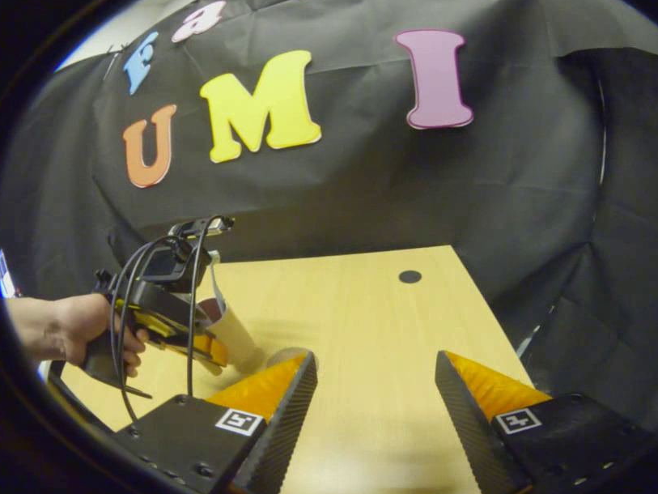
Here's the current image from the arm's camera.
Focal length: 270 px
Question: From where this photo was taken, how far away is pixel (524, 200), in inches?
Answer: 20.3

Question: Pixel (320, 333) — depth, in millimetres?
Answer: 430

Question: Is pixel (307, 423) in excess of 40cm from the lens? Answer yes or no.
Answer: no

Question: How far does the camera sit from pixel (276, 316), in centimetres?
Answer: 49.1

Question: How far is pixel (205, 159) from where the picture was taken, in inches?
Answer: 26.3

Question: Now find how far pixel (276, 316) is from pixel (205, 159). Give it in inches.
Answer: 21.1

